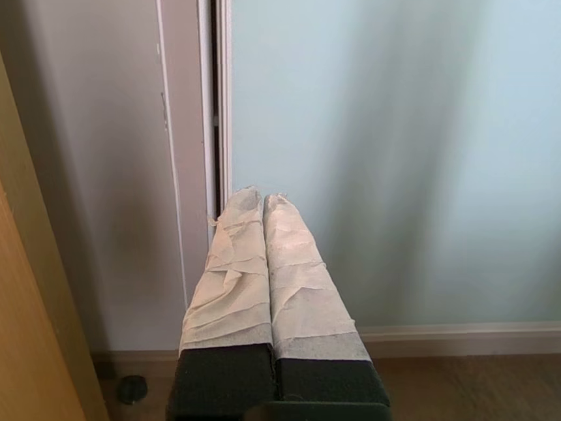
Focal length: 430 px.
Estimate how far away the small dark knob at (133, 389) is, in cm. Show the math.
Actual size ≈ 6.6 cm
Edge pixels: (115, 389), (148, 389)
Size in the image = 148 − 115 = 33 px
Depth = focal length × actual size / size in the image = 430 × 6.6 / 33 = 86.0 cm
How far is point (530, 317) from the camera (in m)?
0.873
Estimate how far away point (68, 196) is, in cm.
60.7
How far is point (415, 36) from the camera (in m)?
0.560
